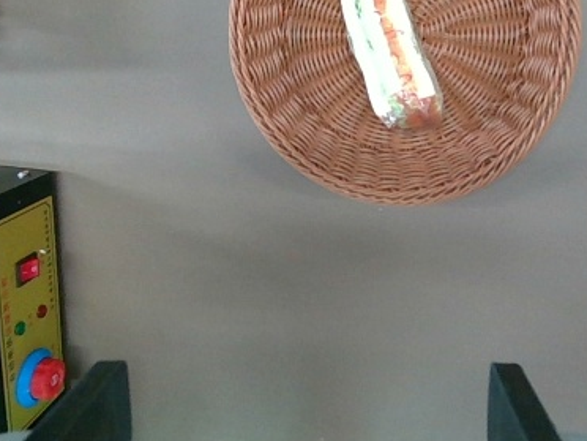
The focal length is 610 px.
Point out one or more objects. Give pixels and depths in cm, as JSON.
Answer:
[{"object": "red button", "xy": [29, 269], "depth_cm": 65.1}, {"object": "sandwich", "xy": [390, 46], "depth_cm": 45.7}, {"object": "round reddish-brown basket", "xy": [513, 119], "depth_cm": 51.5}]

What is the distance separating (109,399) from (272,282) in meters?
0.510

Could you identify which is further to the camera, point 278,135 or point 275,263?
point 275,263

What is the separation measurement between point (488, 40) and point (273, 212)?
0.267m

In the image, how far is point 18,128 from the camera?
658mm

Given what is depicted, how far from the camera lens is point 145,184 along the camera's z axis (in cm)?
64.7

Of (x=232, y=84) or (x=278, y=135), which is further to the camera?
(x=232, y=84)

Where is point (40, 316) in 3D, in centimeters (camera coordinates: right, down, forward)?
(-26.4, 10.0, 68.3)

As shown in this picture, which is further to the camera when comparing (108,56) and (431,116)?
(108,56)

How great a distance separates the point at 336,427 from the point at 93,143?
0.402 metres

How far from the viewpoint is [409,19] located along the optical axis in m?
0.464

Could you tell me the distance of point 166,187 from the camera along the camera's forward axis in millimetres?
644

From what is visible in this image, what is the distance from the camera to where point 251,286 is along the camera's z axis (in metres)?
0.661

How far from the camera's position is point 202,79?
0.597 meters

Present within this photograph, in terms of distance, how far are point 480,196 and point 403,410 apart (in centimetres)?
25.5

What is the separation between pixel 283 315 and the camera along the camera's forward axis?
2.181ft

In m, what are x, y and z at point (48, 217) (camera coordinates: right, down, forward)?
(-0.252, -0.005, 0.664)

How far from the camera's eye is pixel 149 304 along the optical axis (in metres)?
0.695
